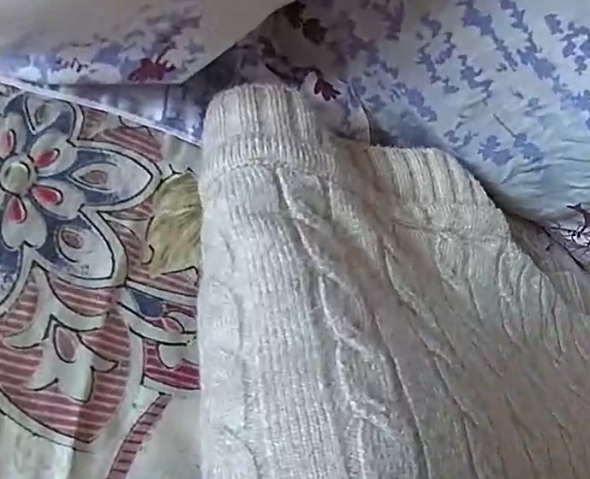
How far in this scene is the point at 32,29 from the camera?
0.104 metres

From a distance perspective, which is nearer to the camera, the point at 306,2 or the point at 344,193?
the point at 344,193

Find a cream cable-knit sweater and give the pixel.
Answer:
(397, 442)

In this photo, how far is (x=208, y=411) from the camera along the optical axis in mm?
103

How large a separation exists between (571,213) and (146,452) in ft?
0.684

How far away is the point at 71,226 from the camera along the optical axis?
4.84 inches

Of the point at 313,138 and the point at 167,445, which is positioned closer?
the point at 167,445

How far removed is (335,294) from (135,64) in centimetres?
8.0

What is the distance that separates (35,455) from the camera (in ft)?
0.313

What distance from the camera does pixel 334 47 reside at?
0.547 feet

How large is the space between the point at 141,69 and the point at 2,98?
3.8 cm

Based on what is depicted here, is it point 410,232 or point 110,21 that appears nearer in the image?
point 110,21

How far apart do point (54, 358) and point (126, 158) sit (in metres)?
0.055

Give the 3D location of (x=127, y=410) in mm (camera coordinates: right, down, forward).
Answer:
(-40, 37, 113)

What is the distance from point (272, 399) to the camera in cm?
9.9

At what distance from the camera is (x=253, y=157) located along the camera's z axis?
12.5 centimetres

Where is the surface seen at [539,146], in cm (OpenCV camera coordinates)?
(9.0, -3.9, 18.4)

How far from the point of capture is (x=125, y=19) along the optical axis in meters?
0.111
